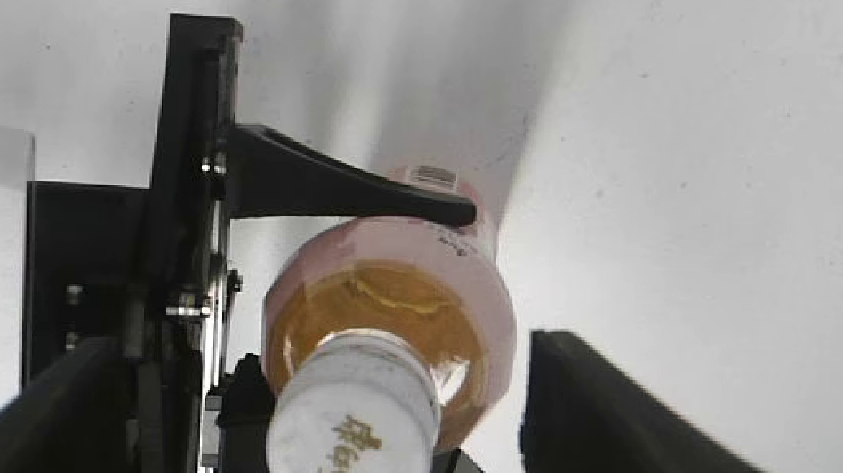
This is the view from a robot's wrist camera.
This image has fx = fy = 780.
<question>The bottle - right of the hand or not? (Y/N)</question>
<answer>Y</answer>
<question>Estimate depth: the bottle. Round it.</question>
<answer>It's roughly 17cm from the lens.</answer>
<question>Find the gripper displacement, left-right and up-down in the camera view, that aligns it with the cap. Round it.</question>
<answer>Just 1cm to the right and 1cm down.</answer>
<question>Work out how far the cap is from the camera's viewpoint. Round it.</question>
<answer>It's roughly 13cm from the lens.</answer>
